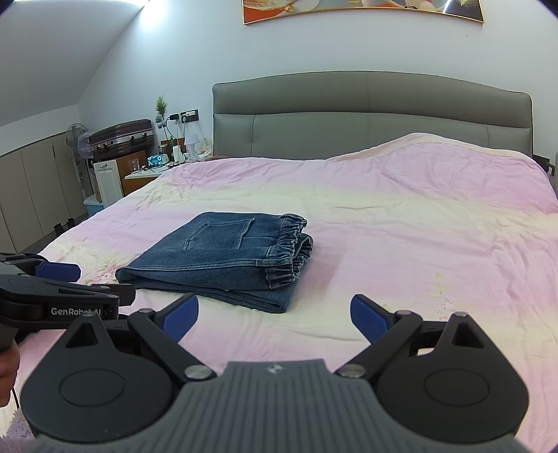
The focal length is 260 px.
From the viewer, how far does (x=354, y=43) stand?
1108 millimetres

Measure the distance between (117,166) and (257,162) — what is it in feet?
4.406

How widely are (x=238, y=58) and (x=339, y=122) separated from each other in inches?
33.92

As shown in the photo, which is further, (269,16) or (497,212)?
(269,16)

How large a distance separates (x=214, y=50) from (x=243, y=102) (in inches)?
22.10

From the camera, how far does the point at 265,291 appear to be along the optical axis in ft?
1.274

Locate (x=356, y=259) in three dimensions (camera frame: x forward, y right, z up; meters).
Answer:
(0.470, 0.146, -0.045)

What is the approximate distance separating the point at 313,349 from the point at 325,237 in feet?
0.976

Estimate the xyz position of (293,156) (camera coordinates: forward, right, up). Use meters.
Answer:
(1.291, 0.077, 0.406)

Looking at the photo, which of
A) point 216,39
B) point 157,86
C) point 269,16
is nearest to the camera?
point 269,16

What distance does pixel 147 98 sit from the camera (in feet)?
6.074

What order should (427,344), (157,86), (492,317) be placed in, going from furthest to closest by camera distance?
1. (157,86)
2. (492,317)
3. (427,344)

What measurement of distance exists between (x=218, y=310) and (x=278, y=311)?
3.59 inches

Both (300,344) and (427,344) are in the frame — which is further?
(300,344)

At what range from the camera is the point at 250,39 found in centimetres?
132.5

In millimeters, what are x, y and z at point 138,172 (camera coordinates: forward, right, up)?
(1717, -1052, 475)

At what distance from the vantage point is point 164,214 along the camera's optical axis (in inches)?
29.19

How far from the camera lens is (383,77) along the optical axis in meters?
1.066

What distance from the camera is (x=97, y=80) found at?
6.568 ft

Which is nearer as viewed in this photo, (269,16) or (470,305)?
(470,305)

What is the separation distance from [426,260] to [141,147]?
216.1cm

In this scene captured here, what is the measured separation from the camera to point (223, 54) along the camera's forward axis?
1.439 meters

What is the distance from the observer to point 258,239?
473 mm
